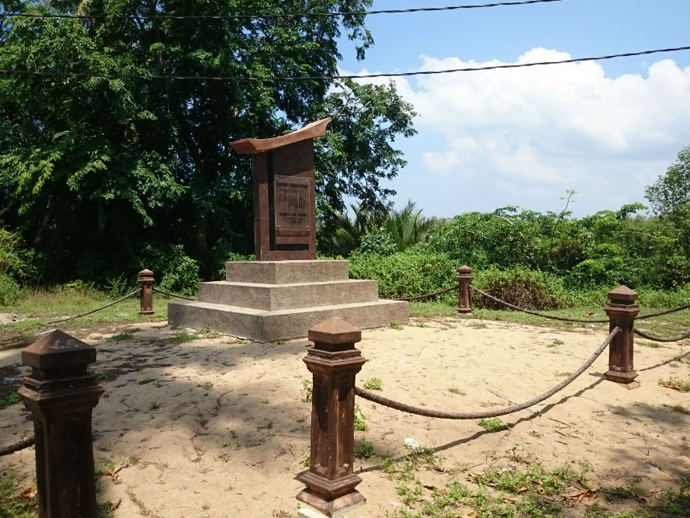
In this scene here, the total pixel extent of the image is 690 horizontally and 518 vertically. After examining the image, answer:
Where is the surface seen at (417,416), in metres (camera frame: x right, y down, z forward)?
(0.60, 1.32, 4.51)

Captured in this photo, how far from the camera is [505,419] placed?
4.64 meters

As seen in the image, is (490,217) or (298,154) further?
(490,217)

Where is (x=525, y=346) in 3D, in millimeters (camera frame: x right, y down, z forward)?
(2417, 1178, 7245)

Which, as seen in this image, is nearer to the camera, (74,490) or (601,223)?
(74,490)

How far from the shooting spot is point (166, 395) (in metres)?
4.79

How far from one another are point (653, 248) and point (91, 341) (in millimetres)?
14132

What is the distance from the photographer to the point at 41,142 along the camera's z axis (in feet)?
53.6

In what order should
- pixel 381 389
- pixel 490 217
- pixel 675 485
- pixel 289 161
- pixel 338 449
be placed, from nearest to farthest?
pixel 338 449 → pixel 675 485 → pixel 381 389 → pixel 289 161 → pixel 490 217

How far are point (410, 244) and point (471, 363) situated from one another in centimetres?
1135

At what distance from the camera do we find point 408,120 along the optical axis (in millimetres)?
20904

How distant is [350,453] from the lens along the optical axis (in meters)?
3.15

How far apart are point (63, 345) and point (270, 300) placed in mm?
5103

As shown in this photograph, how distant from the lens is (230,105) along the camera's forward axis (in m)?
17.2

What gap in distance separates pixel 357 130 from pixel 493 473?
57.1 ft

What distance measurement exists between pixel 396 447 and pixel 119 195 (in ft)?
42.2

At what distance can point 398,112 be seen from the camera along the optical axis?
67.7 ft

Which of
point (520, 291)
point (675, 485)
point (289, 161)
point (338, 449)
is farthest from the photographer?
point (520, 291)

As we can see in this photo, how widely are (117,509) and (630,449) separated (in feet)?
12.2

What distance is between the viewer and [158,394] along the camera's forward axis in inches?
190

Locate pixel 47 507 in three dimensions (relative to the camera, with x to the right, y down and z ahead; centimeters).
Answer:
(-132, 110, 236)

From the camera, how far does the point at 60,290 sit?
14380 millimetres

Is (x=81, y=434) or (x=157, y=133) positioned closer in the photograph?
(x=81, y=434)
